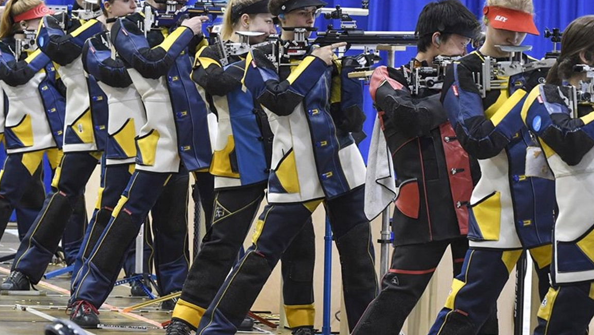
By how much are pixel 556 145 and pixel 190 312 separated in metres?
3.94

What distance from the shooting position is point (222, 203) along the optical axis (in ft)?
36.3

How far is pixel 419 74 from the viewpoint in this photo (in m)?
9.00

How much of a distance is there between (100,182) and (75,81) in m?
0.63

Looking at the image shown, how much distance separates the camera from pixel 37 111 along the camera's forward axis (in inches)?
599

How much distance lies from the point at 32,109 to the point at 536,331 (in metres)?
7.87

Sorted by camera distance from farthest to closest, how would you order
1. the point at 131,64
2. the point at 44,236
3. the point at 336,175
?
the point at 44,236 → the point at 131,64 → the point at 336,175

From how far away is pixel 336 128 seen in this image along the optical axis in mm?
10444

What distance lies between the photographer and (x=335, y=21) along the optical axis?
20.0 metres

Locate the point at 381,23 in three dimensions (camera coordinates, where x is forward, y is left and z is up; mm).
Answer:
(21410, -740, 1268)

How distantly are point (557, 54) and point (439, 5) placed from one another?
0.55m

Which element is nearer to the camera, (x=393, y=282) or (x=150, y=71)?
(x=393, y=282)

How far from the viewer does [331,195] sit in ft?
33.0

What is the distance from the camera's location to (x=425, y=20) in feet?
30.0

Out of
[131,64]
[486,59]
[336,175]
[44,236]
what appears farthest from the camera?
[44,236]

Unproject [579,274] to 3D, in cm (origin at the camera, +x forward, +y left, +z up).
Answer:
(759, -88, -33)

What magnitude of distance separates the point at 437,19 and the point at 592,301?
1.75 m

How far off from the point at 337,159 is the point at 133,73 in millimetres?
2275

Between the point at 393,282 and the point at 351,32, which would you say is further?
the point at 351,32

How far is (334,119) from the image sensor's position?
34.4 ft

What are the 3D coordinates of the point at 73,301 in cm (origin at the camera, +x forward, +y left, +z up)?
(1237, 114, -68)

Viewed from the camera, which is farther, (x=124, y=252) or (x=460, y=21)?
(x=124, y=252)

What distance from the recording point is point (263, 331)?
12.6 m
